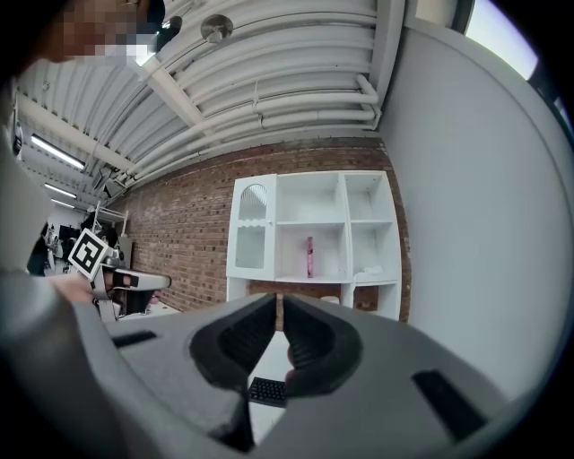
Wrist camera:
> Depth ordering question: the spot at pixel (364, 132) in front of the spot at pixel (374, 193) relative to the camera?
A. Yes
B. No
B.
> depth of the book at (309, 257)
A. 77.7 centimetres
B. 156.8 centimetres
A.
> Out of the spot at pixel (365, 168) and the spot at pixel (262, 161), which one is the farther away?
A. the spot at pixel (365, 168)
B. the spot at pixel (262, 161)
B.
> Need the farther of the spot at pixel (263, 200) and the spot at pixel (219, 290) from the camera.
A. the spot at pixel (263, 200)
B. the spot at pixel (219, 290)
B.
